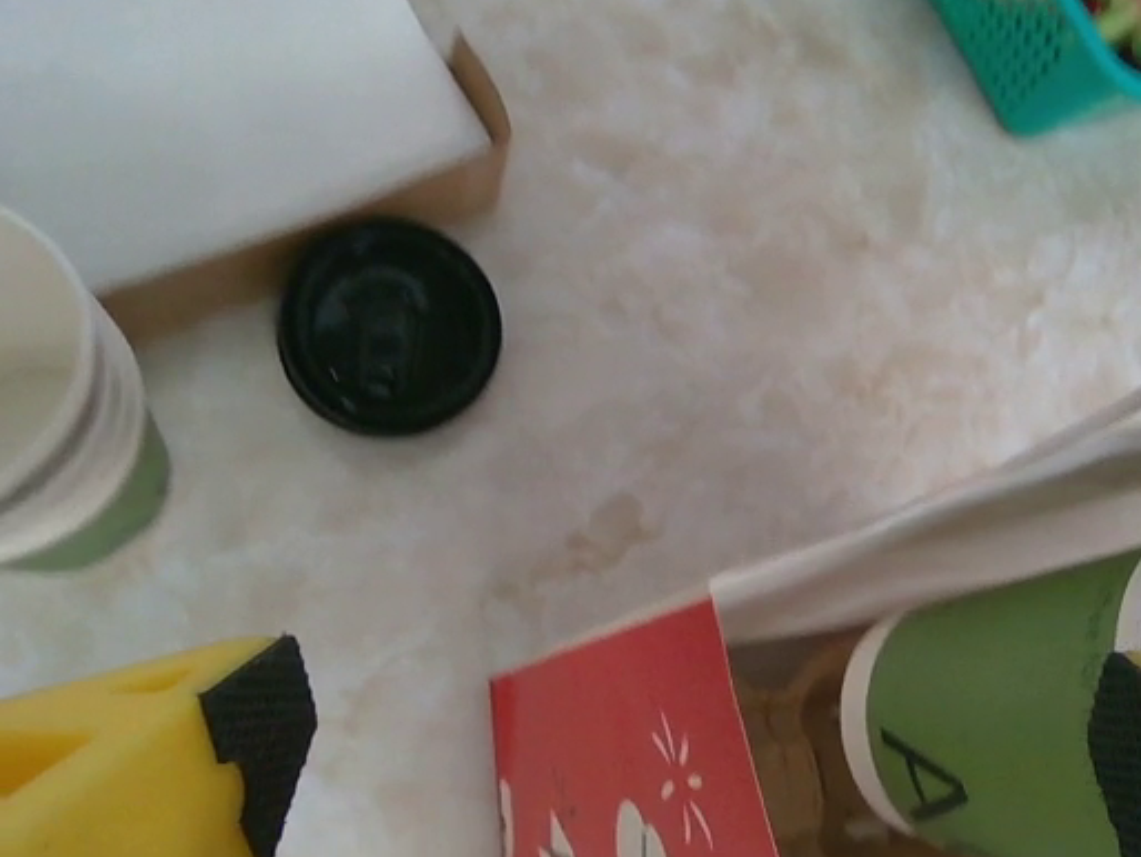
**To get the teal basket at x=1033, y=49 to the cardboard box at x=180, y=296, which way does it have to go in the frame: down or up?**
down

**quick one: does the teal basket at x=1033, y=49 move right or left to get to the black lid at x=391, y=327?**
left

**compared to the cardboard box at x=180, y=296, is the teal basket at x=1033, y=49 farther from or closer to the camera?**
farther

**where is the black lid at x=391, y=327 relative to the cardboard box at x=180, y=296 in camera left/right, up/down, forward/back terms? (in centimetres)**
right by 7.2 cm, down by 1.1 cm, forward by 3.3 cm

**Hey, can you tell me if the black lid is wider than 20 cm?**
no

